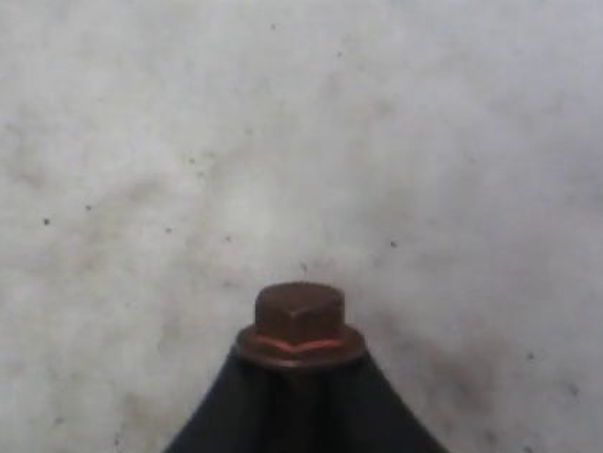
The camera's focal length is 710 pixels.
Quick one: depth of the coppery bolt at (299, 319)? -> 107 mm
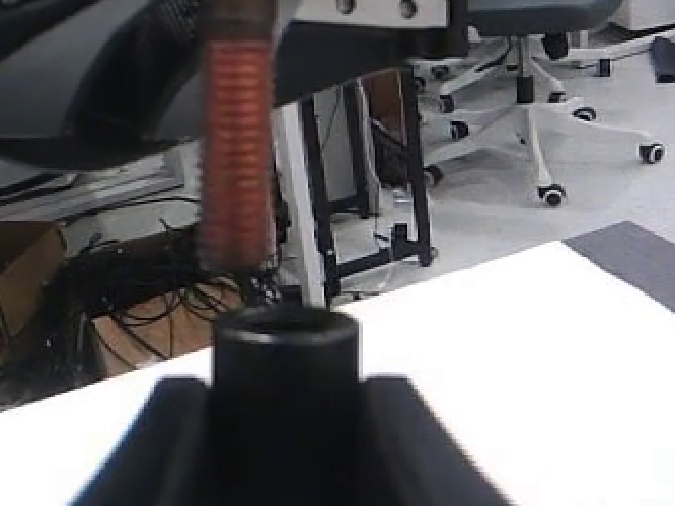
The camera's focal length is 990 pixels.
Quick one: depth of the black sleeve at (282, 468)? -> 110 mm
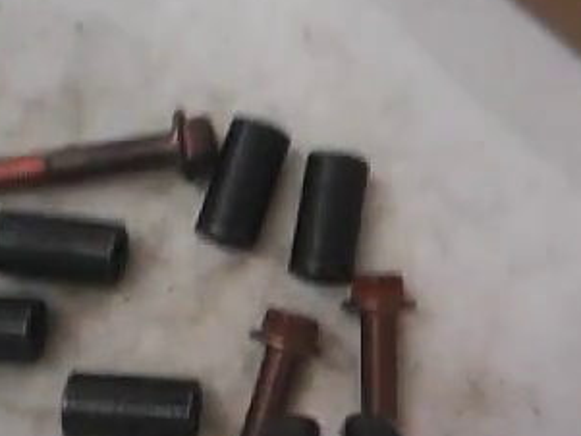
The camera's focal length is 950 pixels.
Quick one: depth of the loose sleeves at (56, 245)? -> 255 mm
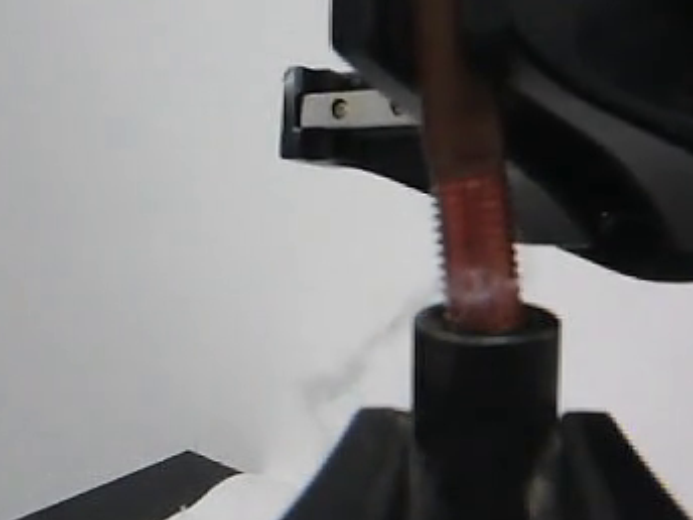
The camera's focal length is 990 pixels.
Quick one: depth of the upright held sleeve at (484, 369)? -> 103 mm
